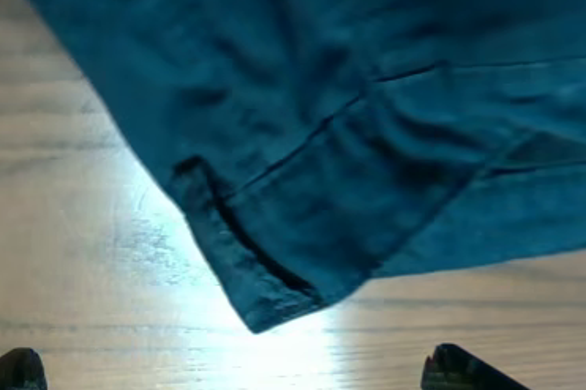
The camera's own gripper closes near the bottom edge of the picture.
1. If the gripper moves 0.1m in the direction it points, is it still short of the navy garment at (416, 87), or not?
Nope.
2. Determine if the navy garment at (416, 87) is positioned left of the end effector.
Nope.
